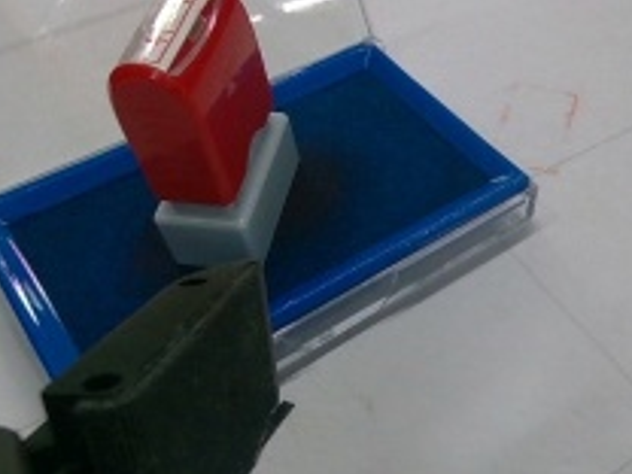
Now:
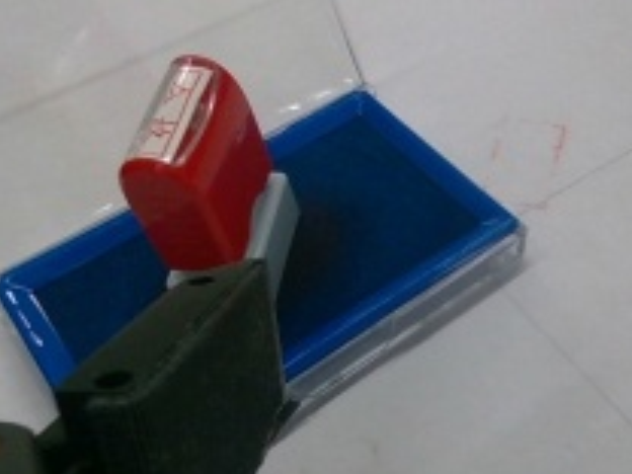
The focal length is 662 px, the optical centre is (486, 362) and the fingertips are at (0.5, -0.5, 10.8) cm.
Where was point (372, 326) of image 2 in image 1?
[370, 278]
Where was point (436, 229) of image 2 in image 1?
[442, 184]
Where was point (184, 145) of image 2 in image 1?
[182, 56]
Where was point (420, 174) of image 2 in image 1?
[428, 128]
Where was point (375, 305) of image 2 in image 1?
[373, 256]
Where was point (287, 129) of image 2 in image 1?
[287, 78]
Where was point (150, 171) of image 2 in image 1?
[144, 79]
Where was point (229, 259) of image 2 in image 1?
[224, 196]
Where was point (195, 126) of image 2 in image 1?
[195, 37]
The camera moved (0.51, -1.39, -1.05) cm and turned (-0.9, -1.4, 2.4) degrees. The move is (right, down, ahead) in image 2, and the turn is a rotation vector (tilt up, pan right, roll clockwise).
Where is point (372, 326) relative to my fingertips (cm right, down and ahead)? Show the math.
In image 1: (370, 278)
Lens distortion: small
With the camera's turn undone = (370, 278) rotated by (0.9, 1.4, -2.4) degrees = (383, 272)
Disparity in y = 272 - 326 = -54 px
Pixels from centre = 272 - 362 = -90 px
Depth = (focal length * move down - pixels from centre * move ahead) / disparity = (662 * (-1.39) - (-90) * (-1.05)) / (-54) = (-920.18 - 94.5) / (-54) = -1014.68 / (-54) = 18.8 cm
Right of the camera = (x - centre x) * depth / focal length = (372 - 486) * 18.8 / 662 = -3.2 cm
Down from the camera = (y - centre y) * depth / focal length = (326 - 362) * 18.8 / 662 = -1.0 cm
From the fingertips = (right, down, depth) - fingertips = (-3.2, -1.0, 18.8) - (0.5, -0.5, 10.8) = (-3.7, -0.5, 8.0) cm
Between the fingers? no
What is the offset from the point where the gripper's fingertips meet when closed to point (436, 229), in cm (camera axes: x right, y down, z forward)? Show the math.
In image 1: (442, 184)
Lens distortion: small
With the camera's turn undone = (442, 184) rotated by (0.9, 1.4, -2.4) degrees = (450, 175)
Disparity in y = 175 - 229 = -54 px
Pixels from centre = 175 - 362 = -187 px
Depth = (focal length * move down - pixels from centre * move ahead) / disparity = (662 * (-1.39) - (-187) * (-1.05)) / (-54) = (-920.18 - 196.35) / (-54) = -1116.53 / (-54) = 20.7 cm
Right of the camera = (x - centre x) * depth / focal length = (436 - 486) * 20.7 / 662 = -1.6 cm
Down from the camera = (y - centre y) * depth / focal length = (229 - 362) * 20.7 / 662 = -4.2 cm
From the fingertips = (right, down, depth) - fingertips = (-1.6, -4.2, 20.7) - (0.5, -0.5, 10.8) = (-2.1, -3.7, 9.9) cm
Between the fingers? no
